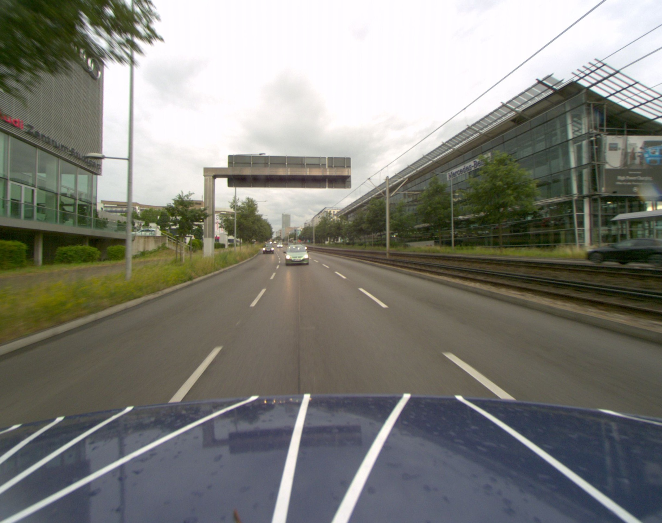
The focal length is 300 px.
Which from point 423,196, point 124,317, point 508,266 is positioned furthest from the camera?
point 423,196

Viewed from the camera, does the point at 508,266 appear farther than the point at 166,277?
Yes

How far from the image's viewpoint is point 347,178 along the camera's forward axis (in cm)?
2405

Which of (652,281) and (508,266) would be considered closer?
(652,281)

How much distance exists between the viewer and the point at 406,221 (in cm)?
5647

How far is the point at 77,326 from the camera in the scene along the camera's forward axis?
5.73m

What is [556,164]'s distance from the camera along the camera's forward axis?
4151 cm

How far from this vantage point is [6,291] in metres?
6.71

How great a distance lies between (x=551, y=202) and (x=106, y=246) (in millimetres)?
55709

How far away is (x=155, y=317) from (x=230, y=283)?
5.75m

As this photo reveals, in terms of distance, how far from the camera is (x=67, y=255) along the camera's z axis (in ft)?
59.5

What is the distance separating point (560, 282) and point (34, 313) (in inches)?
563

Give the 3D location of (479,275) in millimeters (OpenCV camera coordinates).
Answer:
(6460, 587, 13681)

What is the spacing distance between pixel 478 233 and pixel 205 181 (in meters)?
51.6

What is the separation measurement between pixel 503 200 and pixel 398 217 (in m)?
22.7

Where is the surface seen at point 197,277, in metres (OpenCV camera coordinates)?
(-6.37, 0.74, 13.57)

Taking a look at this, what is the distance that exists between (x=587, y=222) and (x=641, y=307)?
41.3m

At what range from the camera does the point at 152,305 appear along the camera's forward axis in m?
8.43

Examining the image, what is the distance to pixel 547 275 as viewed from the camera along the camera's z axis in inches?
469

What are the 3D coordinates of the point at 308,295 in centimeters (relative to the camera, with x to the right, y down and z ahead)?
(-75, 106, 930)

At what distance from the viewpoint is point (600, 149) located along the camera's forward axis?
127ft

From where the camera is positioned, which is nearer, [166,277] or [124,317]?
[124,317]

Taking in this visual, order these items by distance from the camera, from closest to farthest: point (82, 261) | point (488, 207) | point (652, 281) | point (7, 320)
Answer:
point (7, 320)
point (652, 281)
point (82, 261)
point (488, 207)
